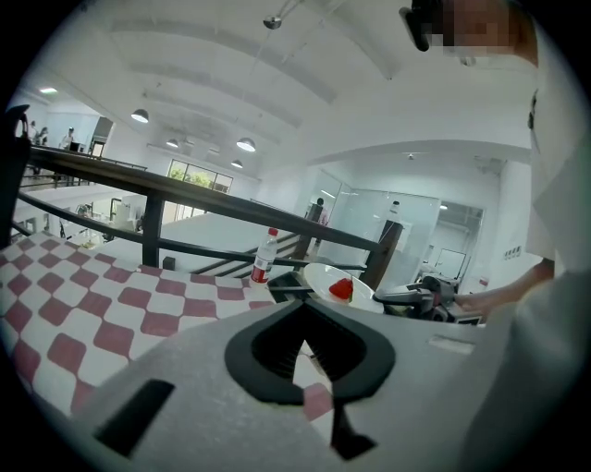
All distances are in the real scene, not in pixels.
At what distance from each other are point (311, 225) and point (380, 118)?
84.38 inches

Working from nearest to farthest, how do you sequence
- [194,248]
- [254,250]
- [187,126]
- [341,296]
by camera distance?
1. [341,296]
2. [194,248]
3. [254,250]
4. [187,126]

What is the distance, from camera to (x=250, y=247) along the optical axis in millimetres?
2214

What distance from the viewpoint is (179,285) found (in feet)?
1.167

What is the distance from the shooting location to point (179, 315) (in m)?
0.267

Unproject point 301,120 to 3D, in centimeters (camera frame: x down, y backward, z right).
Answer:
(-326.5, -328.2, 13.7)

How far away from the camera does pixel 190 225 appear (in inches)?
67.25

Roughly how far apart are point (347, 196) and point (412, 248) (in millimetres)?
2546

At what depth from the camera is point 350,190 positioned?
171.17 inches

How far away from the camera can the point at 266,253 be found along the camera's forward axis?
1.562 feet

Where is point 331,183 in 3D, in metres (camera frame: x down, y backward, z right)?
(-1.625, -4.070, 1.104)

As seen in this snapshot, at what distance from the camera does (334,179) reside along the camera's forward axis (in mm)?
4060

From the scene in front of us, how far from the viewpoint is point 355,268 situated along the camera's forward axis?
1.098 meters

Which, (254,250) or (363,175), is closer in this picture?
(254,250)

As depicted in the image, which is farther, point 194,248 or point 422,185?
point 422,185

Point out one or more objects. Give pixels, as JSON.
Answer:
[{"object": "plate", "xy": [319, 277]}]

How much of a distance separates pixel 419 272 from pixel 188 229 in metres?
4.397

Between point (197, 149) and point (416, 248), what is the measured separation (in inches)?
285.51
